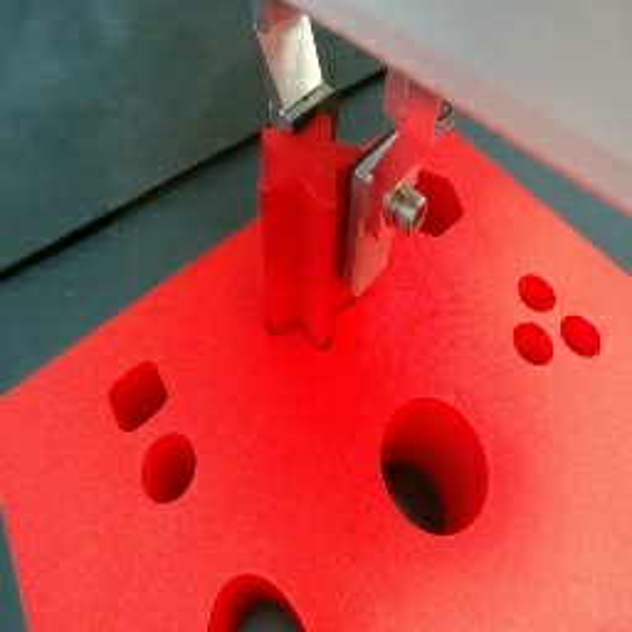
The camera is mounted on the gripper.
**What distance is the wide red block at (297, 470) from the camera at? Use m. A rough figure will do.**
roughly 0.13 m

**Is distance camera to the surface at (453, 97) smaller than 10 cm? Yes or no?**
yes

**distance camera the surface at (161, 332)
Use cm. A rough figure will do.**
roughly 15 cm

